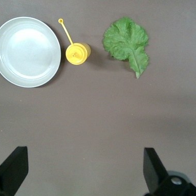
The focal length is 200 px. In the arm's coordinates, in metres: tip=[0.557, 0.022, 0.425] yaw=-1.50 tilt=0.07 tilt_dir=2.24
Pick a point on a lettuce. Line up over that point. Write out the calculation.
Lettuce: at (128, 44)
Where the gripper would land: (103, 78)
Offset right in the picture ≈ 0.071 m
Offset up in the picture ≈ 0.096 m
Picture right, in the arm's axes = (cos(yaw), sin(yaw)) = (cos(-1.50), sin(-1.50)) = (0.071, -0.997)
Picture up, in the arm's axes = (-sin(yaw), cos(yaw)) = (0.997, 0.071)
Move = offset right × picture right + offset up × picture up = 0.071 × (0.071, -0.997) + 0.096 × (0.997, 0.071) = (0.101, -0.064) m
New position = tip + move = (0.557, 0.022) + (0.101, -0.064) = (0.658, -0.042) m
Distance to move = √(0.101² + (-0.064)²) = 0.120 m
Lined up before moving (within 0.02 m)? 0.120 ≥ 0.02, so no
